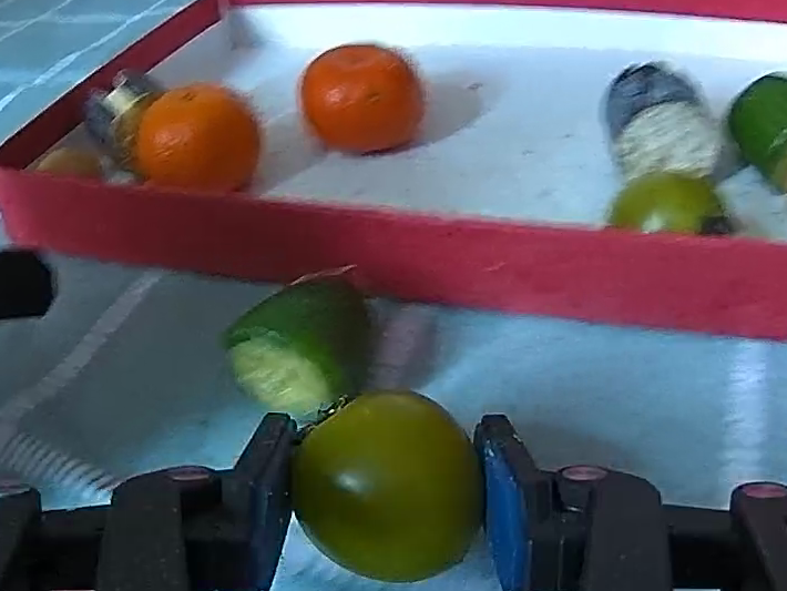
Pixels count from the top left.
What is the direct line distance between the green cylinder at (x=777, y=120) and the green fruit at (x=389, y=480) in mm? 181 mm
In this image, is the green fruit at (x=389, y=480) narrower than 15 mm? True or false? False
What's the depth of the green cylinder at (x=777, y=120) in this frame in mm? 234 mm
